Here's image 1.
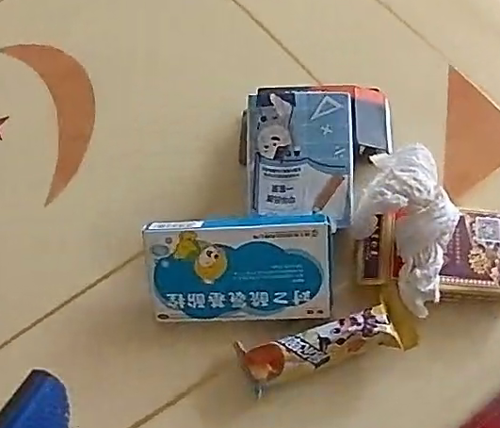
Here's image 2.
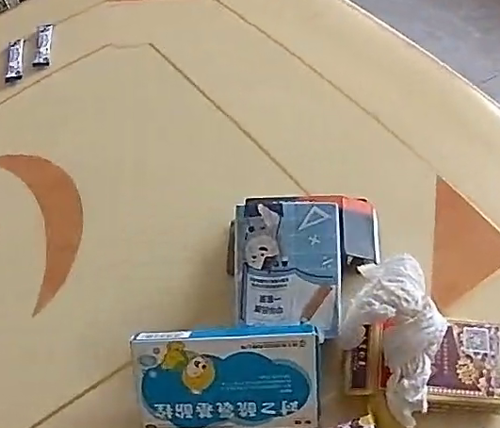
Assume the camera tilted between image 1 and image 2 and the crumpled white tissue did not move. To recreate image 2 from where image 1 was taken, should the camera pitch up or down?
up
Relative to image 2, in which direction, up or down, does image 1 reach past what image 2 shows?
down
